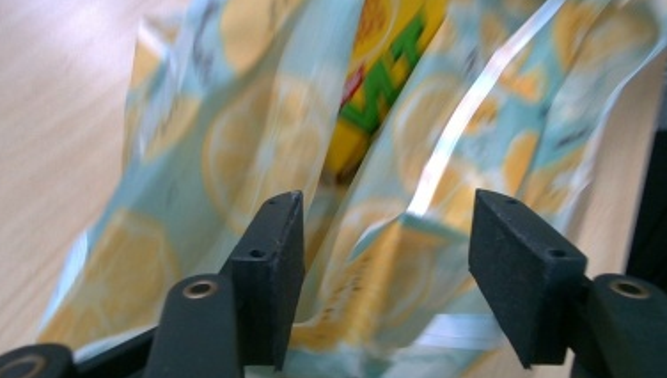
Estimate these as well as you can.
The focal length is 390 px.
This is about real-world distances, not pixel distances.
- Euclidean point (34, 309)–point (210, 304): 0.19 metres.
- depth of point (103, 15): 0.36 metres.
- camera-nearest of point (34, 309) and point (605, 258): Point (605, 258).
